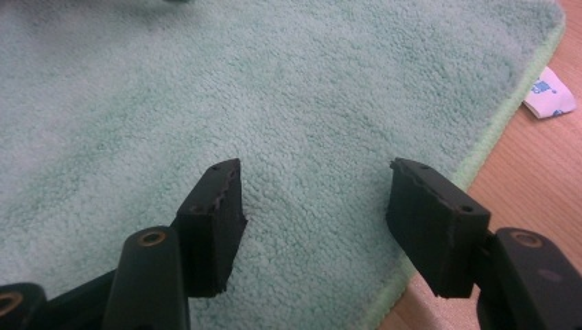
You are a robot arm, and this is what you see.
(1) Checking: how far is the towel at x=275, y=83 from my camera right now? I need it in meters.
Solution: Around 0.130 meters.
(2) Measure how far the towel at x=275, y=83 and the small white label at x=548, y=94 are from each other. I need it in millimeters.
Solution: Around 120 millimeters.
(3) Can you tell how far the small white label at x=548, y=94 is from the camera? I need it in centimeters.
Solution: Around 13.1 centimeters.
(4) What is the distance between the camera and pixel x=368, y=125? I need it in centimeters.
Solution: Around 11.3 centimeters.
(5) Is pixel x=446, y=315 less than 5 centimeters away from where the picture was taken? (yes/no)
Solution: No.
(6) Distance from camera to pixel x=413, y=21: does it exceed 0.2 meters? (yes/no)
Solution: No.
